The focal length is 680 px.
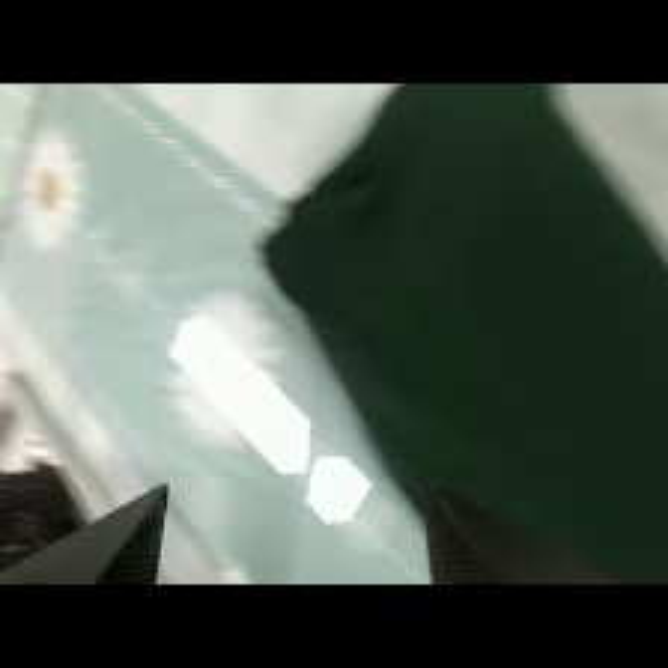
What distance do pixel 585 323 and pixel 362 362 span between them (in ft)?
0.462

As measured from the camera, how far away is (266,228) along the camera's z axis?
0.476 metres

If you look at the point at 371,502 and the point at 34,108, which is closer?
the point at 371,502

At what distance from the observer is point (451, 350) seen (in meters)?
0.382

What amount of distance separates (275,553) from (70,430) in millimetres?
296

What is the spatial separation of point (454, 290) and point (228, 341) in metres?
0.201

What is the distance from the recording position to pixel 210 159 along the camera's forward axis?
1.675 ft

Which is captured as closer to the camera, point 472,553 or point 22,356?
point 472,553

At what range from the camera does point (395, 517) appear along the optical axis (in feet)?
1.396

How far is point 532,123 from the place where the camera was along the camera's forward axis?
333 mm

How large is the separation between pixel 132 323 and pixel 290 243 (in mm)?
209

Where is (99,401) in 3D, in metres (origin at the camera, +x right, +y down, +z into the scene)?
(-0.183, 0.029, 0.659)

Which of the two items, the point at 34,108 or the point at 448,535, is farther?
the point at 34,108

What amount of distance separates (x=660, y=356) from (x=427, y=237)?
0.447 feet

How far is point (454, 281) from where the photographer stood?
1.229 feet

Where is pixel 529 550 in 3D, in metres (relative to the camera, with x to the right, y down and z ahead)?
(0.052, 0.039, 0.148)

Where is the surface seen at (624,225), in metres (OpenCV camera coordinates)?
(0.151, -0.066, 0.309)

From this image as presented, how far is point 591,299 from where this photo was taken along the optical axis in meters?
0.323

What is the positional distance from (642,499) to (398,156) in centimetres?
22.1

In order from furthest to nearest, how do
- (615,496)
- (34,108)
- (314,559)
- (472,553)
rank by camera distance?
(34,108)
(314,559)
(615,496)
(472,553)

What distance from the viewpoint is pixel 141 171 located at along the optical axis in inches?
22.65

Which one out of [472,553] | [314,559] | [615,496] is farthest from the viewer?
[314,559]

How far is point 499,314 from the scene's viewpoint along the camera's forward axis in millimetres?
358
